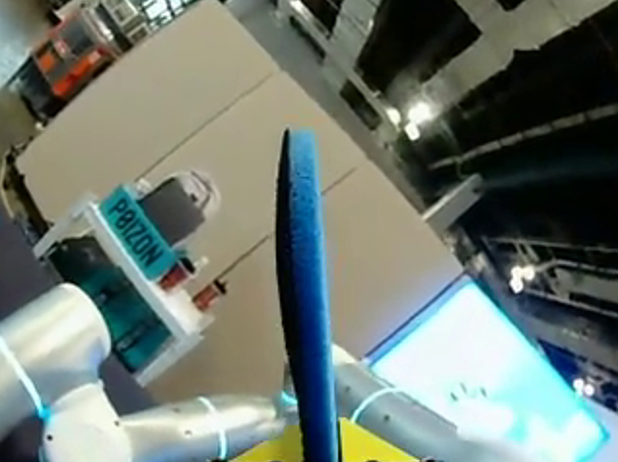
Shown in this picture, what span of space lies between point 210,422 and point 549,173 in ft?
21.318

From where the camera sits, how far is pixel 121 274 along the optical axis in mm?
1733

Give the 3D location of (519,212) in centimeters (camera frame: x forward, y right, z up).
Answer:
(666.3, 374.9, 38.5)

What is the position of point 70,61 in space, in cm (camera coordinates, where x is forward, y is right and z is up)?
(326.0, -230.3, 168.6)

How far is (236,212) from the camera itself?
2.190 metres

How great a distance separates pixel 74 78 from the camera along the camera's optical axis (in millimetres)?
3331

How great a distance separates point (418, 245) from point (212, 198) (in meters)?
1.058

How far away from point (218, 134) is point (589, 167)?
513.7cm

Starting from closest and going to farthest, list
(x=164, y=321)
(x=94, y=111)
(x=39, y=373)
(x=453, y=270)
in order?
(x=39, y=373) → (x=164, y=321) → (x=453, y=270) → (x=94, y=111)

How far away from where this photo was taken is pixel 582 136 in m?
4.633

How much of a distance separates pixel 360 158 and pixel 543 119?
4.389 m

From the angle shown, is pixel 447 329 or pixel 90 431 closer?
pixel 90 431

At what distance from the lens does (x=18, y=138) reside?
281.7cm

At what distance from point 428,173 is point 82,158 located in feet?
23.413

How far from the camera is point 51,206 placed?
7.230 ft

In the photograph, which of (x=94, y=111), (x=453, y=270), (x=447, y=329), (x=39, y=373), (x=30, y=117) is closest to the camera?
(x=39, y=373)

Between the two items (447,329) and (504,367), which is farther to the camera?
(447,329)

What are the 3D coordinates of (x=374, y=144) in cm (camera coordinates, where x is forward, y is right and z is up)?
(839.6, 134.3, 181.8)

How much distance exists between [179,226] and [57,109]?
2854 mm

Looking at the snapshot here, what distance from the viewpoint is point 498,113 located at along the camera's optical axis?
577.2cm

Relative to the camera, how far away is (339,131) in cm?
223.8

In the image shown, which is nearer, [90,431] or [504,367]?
[90,431]

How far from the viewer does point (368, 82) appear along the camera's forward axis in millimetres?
7871
